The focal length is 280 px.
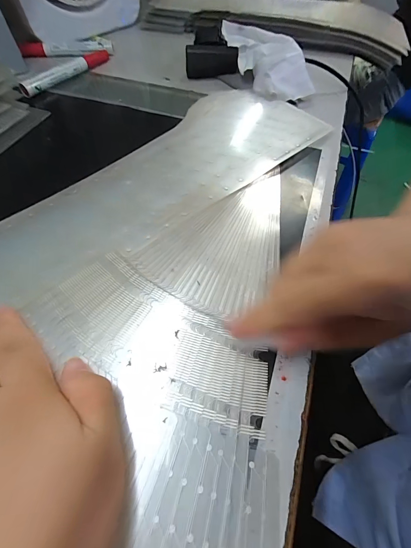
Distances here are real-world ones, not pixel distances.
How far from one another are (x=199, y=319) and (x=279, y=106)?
292 millimetres

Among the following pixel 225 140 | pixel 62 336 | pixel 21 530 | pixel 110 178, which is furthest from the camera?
pixel 225 140

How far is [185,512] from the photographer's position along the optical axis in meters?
0.135

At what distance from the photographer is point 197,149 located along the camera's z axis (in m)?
0.279

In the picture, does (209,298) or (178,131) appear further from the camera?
(178,131)

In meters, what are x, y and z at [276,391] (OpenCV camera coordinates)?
(0.043, 0.071, 0.168)

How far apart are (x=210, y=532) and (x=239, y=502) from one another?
1.9 cm

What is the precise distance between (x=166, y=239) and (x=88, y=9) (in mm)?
474

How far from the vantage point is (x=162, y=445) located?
0.488ft

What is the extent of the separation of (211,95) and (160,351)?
13.12 inches

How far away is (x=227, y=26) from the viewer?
392mm

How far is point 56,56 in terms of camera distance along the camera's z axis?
413mm

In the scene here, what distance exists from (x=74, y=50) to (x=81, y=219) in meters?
0.346

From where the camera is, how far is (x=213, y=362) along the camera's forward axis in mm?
175

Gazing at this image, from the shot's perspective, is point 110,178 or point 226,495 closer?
point 226,495

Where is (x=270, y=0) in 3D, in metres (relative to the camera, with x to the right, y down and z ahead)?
(0.119, -0.502, 0.506)

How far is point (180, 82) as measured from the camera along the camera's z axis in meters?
0.381

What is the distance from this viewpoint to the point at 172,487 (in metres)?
0.140

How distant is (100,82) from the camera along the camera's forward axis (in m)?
0.379

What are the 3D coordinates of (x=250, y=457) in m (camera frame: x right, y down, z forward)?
(0.024, 0.099, 0.149)

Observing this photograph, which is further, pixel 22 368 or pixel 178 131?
pixel 178 131

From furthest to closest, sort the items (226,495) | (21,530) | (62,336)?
(62,336) > (226,495) > (21,530)

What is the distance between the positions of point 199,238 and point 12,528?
18.1 centimetres
